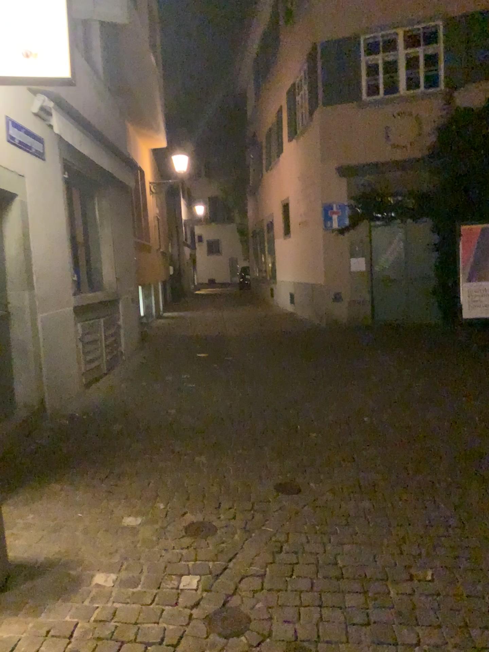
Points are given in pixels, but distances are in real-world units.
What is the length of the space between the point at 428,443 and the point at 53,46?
4.05 meters

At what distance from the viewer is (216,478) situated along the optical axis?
377cm

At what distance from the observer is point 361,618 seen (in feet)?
7.54

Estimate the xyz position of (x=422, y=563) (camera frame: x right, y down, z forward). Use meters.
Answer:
(0.90, 1.22, 2.71)

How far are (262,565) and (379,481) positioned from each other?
133 cm

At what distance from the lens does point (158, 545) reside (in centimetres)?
288

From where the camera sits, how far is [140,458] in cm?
411

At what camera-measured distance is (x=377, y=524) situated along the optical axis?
311 centimetres

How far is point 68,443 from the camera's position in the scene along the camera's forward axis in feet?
14.5

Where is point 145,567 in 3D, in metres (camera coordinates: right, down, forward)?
(-0.48, 1.23, 2.67)

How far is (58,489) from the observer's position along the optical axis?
3545 mm

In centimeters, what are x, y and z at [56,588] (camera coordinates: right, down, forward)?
(-87, 124, 250)

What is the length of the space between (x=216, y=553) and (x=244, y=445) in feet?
5.37

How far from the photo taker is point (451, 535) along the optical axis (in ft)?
9.81

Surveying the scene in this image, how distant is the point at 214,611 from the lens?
2.35 m
